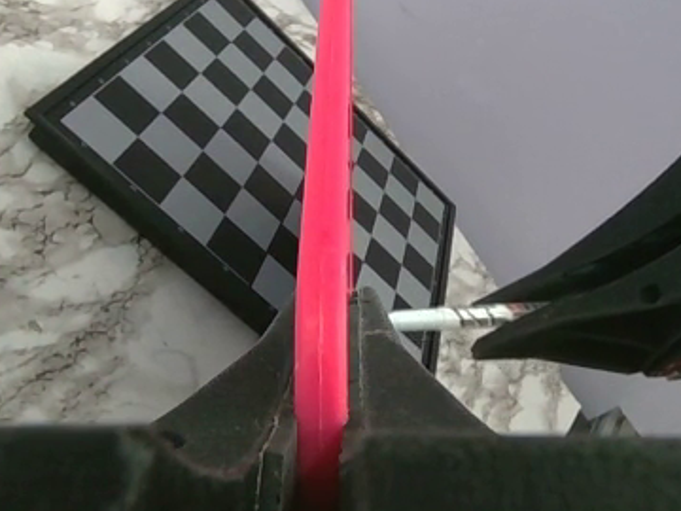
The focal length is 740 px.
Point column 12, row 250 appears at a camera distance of 37 cm.
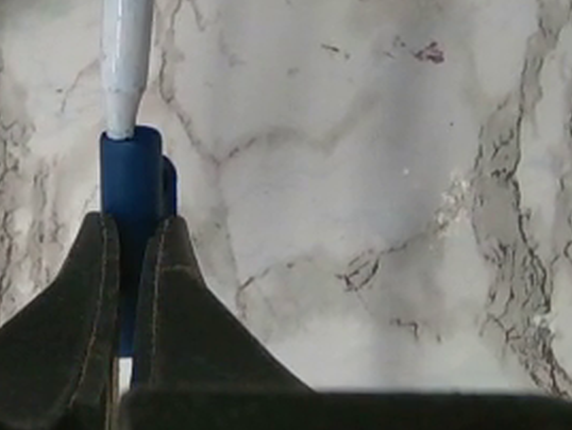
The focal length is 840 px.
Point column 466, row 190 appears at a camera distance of 25 cm.
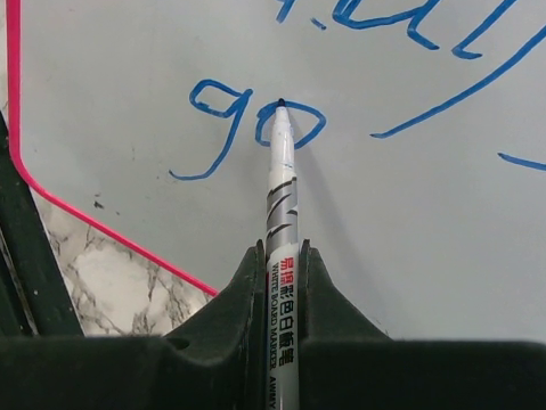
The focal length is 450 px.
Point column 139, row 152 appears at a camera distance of 21 cm.
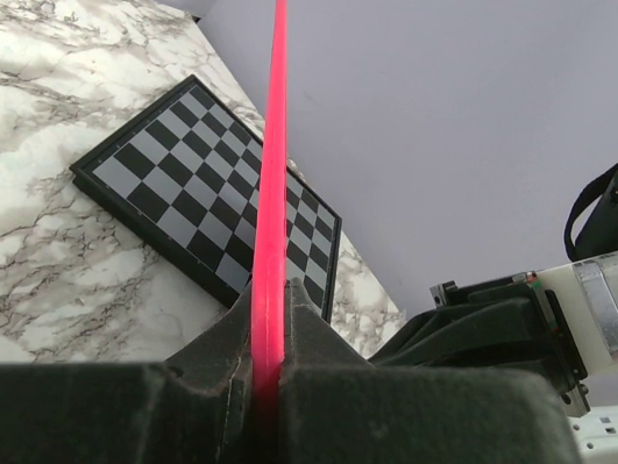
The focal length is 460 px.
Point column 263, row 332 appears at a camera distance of 9 cm.
